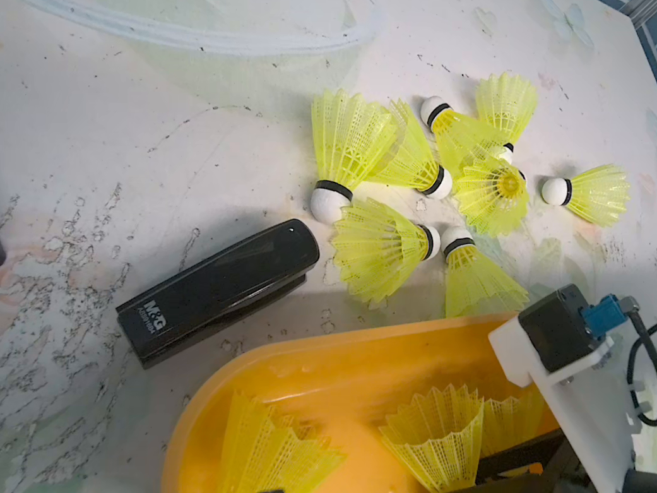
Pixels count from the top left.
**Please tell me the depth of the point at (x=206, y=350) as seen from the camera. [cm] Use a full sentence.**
The camera sees the point at (x=206, y=350) at a depth of 25.8 cm.

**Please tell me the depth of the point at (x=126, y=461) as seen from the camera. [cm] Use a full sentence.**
The camera sees the point at (x=126, y=461) at a depth of 22.9 cm.

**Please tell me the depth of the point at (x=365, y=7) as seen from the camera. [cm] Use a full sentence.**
The camera sees the point at (x=365, y=7) at a depth of 40.9 cm.

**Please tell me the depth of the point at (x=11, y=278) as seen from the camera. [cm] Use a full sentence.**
The camera sees the point at (x=11, y=278) at a depth of 24.4 cm.

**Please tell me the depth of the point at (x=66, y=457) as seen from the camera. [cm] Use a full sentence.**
The camera sees the point at (x=66, y=457) at a depth of 22.4 cm.

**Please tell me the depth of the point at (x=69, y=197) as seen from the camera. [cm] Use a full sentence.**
The camera sees the point at (x=69, y=197) at a depth of 26.5 cm.

